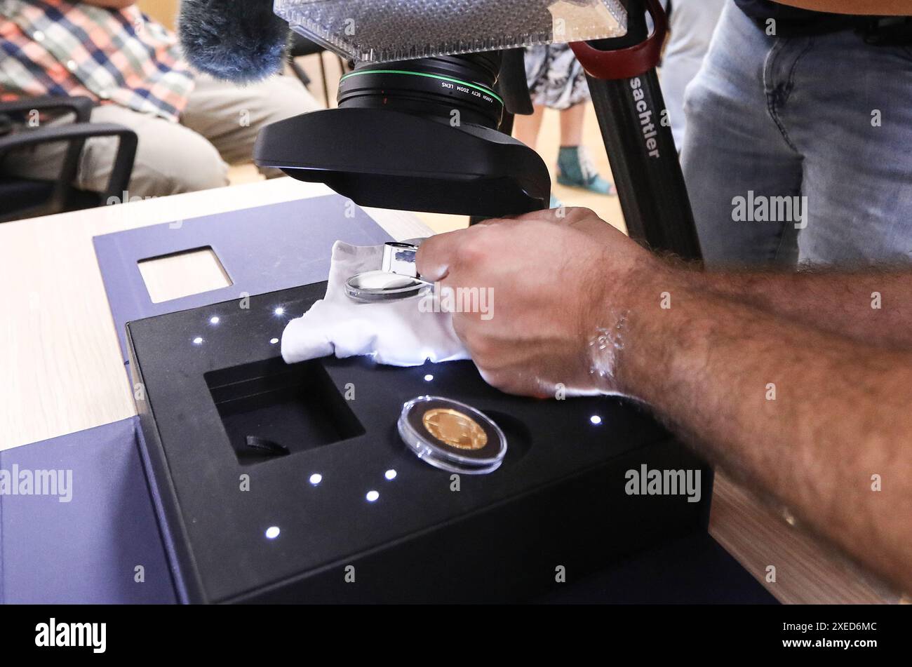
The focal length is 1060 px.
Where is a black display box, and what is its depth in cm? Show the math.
Location: (350, 442)
Opposite edges: (145, 433), (701, 529)
Apparent span = sqrt((701 - 145)**2 + (529 - 433)**2) = 564 px
Real span ~ 26.8 cm
Depth = focal length * real span / apparent span = 1060 * 26.8 / 564 = 50.4 cm
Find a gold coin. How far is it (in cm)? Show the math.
Location: (454, 428)
Opposite edges: (424, 414), (487, 443)
Apparent span = sqrt((487 - 424)**2 + (443 - 414)**2) = 69 px
Real span ~ 3.4 cm
Depth = focal length * real span / apparent span = 1060 * 3.4 / 69 = 52.2 cm
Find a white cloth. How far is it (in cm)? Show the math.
Location: (370, 320)
Opposite edges: (291, 320), (461, 343)
Apparent span = sqrt((461 - 291)**2 + (343 - 320)**2) = 172 px
Real span ~ 9.3 cm
Depth = focal length * real span / apparent span = 1060 * 9.3 / 172 = 57.3 cm
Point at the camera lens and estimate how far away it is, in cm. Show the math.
Location: (429, 88)
Opposite edges: (340, 85), (499, 96)
Apparent span = sqrt((499 - 340)**2 + (96 - 85)**2) = 159 px
Real span ~ 8.1 cm
Depth = focal length * real span / apparent span = 1060 * 8.1 / 159 = 54.0 cm
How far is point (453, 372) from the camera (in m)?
0.575
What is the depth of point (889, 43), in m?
0.685
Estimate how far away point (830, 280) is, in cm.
59.4
